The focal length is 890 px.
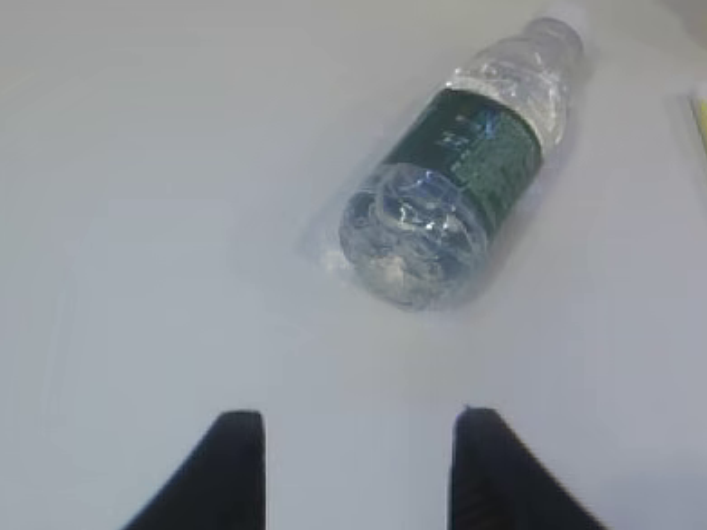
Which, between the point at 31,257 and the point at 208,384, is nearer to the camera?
the point at 208,384

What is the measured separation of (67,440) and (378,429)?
0.124m

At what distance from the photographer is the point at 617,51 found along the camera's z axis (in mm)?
487

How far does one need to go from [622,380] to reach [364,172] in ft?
0.511

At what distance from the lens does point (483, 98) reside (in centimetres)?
38.6

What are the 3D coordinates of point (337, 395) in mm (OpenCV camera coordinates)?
(-7, 54, 369)

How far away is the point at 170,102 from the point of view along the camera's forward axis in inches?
18.33

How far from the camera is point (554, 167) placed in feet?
1.442

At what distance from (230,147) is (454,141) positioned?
0.131 meters

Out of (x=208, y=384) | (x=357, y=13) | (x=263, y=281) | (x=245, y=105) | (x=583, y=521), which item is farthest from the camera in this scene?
(x=357, y=13)

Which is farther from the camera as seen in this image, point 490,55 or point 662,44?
point 662,44

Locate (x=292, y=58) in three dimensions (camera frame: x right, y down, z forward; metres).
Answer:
(-0.034, -0.113, 0.485)

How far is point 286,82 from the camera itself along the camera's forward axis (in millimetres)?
475

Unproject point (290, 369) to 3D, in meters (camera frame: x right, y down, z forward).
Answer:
(-0.027, 0.044, 0.375)

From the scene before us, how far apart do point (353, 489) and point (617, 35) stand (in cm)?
29.9

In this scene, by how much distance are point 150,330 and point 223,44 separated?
0.184 meters

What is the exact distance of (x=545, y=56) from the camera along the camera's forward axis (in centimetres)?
41.9

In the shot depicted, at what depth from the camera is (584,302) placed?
39.4 cm

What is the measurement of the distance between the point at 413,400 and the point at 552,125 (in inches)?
5.50

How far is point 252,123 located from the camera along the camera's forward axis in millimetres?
456

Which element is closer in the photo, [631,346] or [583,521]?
[583,521]

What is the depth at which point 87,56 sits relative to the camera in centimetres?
48.6

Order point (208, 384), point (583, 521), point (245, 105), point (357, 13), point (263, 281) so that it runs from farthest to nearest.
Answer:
1. point (357, 13)
2. point (245, 105)
3. point (263, 281)
4. point (208, 384)
5. point (583, 521)
